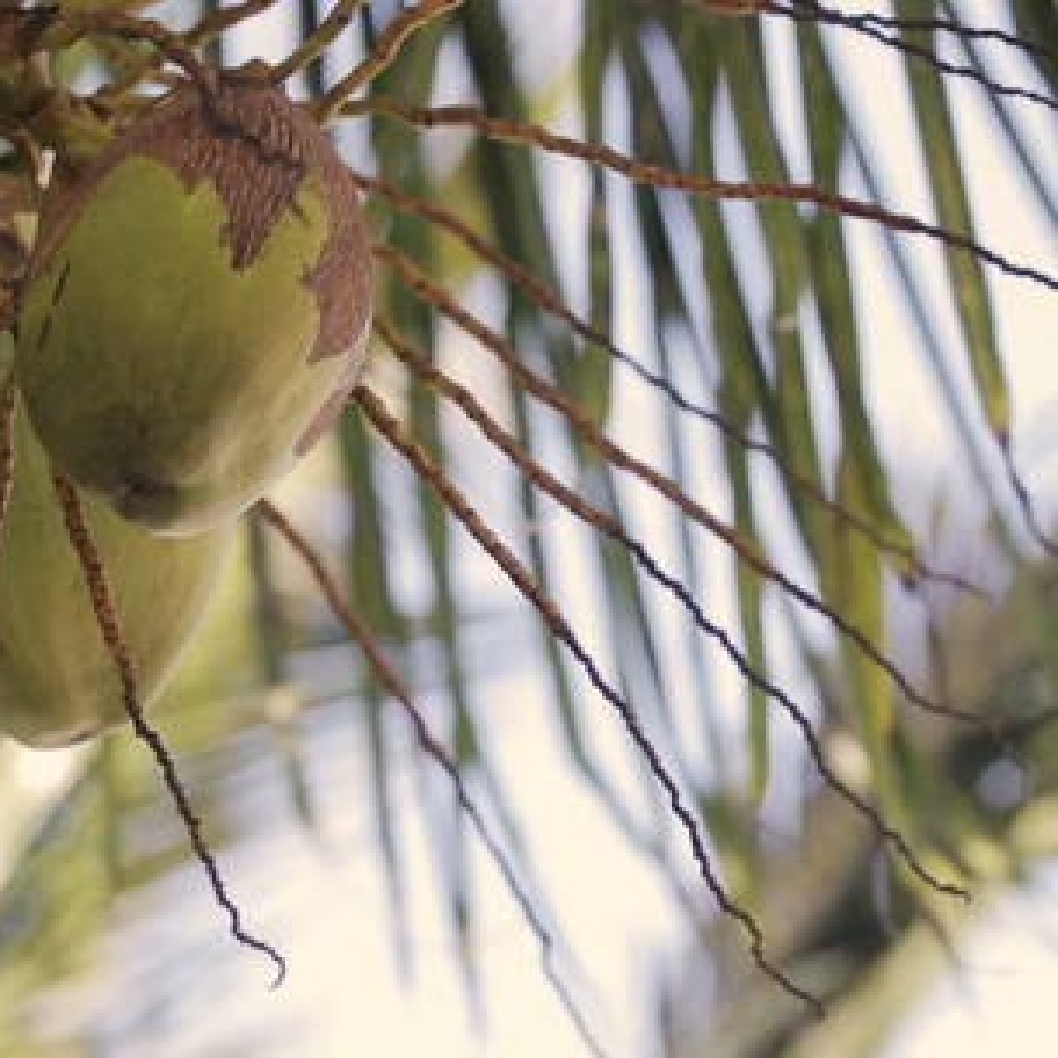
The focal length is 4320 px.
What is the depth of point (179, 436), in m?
1.769
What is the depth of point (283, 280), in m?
1.757
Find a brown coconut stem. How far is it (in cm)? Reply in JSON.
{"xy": [659, 485], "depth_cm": 188.3}
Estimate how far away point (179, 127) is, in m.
1.774
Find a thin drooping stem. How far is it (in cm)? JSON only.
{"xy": [593, 680], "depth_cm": 182.1}
